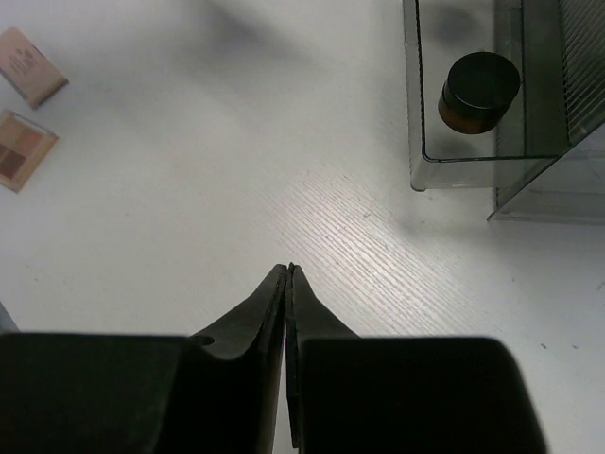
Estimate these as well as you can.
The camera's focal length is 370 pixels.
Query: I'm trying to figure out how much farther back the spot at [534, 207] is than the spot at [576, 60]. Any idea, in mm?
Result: 66
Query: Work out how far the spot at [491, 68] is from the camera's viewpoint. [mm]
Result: 244
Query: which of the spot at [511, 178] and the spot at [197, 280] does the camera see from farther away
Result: spot at [197, 280]
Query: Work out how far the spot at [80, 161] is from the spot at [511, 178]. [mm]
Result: 383
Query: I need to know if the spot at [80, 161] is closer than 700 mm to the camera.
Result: yes
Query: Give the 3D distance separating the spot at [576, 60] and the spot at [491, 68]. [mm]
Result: 48
